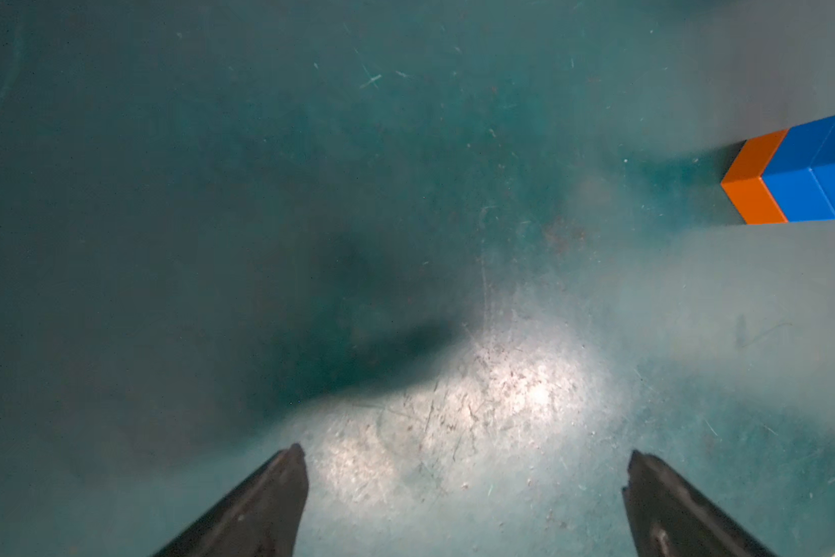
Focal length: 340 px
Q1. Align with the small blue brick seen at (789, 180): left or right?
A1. Right.

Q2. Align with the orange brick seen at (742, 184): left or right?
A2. Right.

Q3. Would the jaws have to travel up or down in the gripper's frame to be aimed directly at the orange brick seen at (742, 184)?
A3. Up.

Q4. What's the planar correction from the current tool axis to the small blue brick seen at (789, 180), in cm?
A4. Right 14.1 cm and up 5.9 cm.

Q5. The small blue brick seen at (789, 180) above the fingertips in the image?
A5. Yes.

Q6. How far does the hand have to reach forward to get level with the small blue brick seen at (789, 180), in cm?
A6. 8.9 cm.

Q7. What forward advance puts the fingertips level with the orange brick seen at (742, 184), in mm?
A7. 107 mm.

